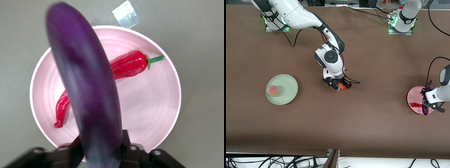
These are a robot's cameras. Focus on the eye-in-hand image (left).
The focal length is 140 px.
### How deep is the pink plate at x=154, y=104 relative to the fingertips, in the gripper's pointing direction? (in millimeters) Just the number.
34

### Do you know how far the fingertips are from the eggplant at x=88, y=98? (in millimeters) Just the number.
82

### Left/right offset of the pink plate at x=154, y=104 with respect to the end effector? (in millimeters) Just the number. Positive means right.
69

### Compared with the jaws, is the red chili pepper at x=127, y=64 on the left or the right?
right

